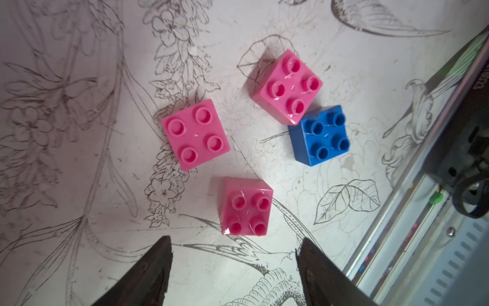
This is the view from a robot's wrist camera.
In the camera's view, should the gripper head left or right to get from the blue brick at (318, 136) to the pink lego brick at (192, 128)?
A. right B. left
B.
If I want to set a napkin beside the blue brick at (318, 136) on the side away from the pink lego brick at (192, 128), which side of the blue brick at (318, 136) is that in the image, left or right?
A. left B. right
B.
